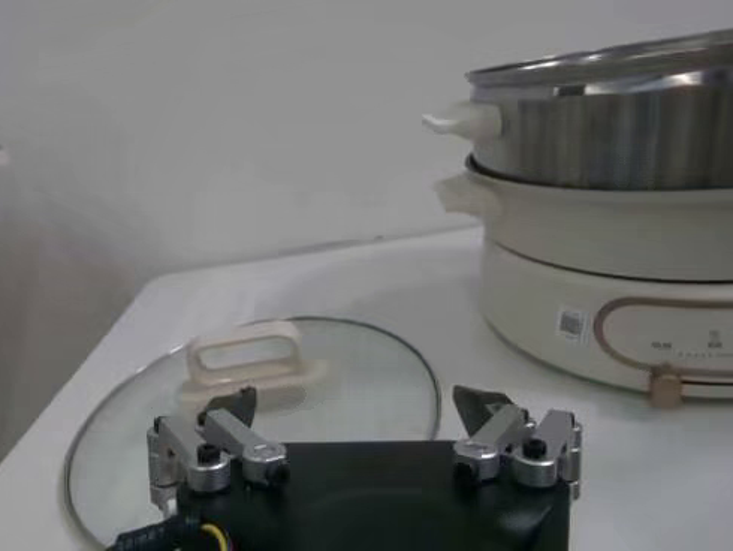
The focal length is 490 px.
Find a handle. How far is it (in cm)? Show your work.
Pixel: (277, 366)
Opposite edges: (188, 360), (298, 345)
Size in the image = √((298 - 188)² + (360 - 345)²) = 111 px
True size ≈ 8.2 cm
Depth = focal length × true size / size in the image = 490 × 8.2 / 111 = 36.2 cm
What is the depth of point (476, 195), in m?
0.377
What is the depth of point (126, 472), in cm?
34.3
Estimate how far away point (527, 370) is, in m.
0.388
